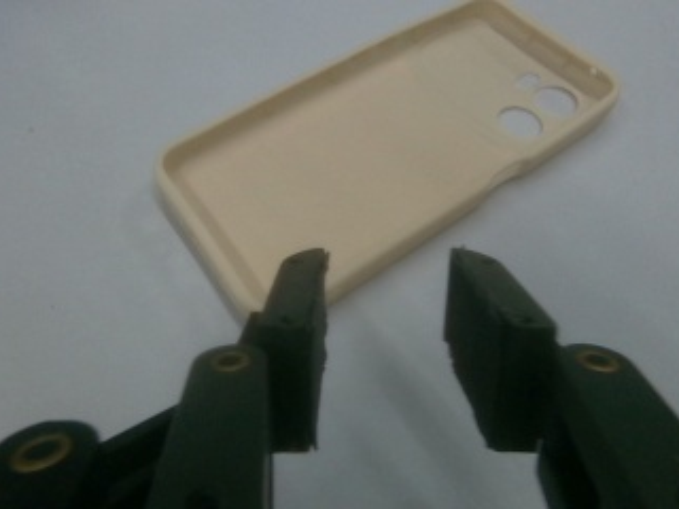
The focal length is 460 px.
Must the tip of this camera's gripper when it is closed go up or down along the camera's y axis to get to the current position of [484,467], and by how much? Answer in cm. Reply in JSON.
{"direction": "down", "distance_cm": 4.9}

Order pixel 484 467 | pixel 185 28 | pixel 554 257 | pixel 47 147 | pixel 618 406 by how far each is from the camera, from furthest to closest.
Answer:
pixel 185 28 > pixel 47 147 > pixel 554 257 > pixel 484 467 > pixel 618 406

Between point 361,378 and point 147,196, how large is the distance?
0.10 m

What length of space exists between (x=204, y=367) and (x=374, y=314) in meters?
0.08

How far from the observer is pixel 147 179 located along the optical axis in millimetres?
172

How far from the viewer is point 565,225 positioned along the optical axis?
0.16 meters

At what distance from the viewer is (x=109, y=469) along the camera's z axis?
6.0cm

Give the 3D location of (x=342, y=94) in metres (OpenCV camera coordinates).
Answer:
(0.001, -0.067, 0.192)

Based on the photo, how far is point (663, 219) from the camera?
0.16 meters

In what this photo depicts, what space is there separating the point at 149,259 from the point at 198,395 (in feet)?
0.34

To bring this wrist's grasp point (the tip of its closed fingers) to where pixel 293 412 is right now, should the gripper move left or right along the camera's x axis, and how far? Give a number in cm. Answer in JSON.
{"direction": "left", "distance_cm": 1.8}

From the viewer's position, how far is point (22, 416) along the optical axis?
0.13 m

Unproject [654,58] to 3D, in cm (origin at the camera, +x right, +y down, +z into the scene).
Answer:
(13.9, -8.7, 20.0)

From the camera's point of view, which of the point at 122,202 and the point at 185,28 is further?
the point at 185,28

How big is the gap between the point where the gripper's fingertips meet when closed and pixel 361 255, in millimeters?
42

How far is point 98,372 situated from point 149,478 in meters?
0.09

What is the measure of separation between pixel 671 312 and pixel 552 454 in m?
0.11

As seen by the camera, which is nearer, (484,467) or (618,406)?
(618,406)

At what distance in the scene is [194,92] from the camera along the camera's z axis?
0.19 meters

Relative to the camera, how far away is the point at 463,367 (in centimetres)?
9.0

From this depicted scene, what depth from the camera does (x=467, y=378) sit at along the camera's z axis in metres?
0.09

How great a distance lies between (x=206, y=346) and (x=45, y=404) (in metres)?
0.05

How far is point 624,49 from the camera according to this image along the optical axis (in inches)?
8.00

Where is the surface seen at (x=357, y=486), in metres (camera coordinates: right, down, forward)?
(0.005, 0.062, 0.122)

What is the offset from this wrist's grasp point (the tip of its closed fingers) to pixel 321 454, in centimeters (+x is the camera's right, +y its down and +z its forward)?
(-1.5, 4.6, 1.4)

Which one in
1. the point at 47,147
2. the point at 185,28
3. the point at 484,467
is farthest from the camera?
the point at 185,28

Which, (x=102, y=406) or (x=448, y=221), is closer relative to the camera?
(x=102, y=406)
